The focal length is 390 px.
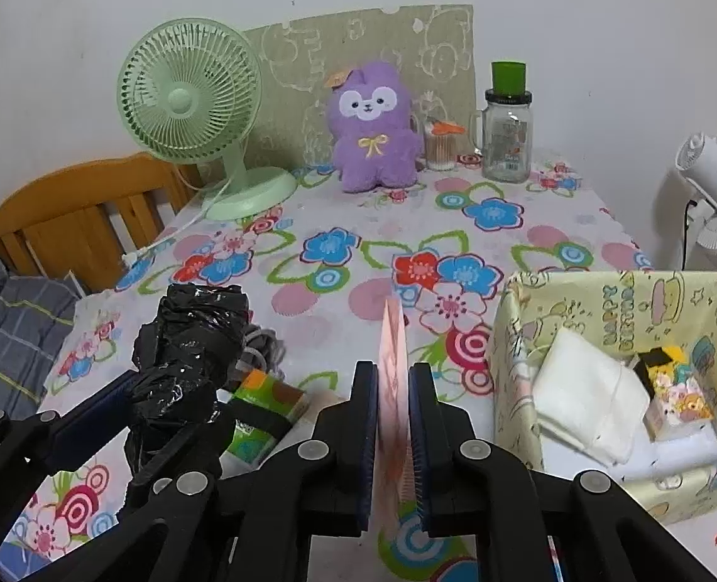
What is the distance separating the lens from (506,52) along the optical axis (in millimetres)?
547

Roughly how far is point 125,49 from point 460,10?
0.648 meters

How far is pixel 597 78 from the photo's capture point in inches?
21.26

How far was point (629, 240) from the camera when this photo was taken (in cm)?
40.4

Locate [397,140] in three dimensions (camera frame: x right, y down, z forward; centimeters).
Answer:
(5.7, -22.8, 55.7)

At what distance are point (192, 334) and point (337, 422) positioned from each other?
0.223ft

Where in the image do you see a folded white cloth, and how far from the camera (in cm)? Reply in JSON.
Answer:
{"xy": [589, 400], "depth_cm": 21.2}

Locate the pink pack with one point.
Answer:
[394,356]

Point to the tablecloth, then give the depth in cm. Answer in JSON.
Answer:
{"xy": [369, 250], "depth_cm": 46.2}

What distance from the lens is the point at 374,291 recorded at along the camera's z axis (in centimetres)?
40.4

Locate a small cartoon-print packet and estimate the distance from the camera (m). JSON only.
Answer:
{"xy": [677, 400], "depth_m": 0.200}

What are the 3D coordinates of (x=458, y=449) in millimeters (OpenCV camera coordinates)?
(22, 36, 79)

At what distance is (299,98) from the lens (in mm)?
640

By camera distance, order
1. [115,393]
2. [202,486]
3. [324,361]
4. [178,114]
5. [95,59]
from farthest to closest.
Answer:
1. [95,59]
2. [178,114]
3. [324,361]
4. [115,393]
5. [202,486]

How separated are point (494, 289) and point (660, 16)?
26.66 inches

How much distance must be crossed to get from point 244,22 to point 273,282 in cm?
48.8

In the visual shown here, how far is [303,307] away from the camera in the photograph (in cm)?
40.0

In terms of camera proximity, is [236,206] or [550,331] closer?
[550,331]

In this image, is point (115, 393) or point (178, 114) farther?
point (178, 114)

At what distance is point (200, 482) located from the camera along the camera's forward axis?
69mm

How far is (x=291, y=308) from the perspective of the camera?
40.1 centimetres
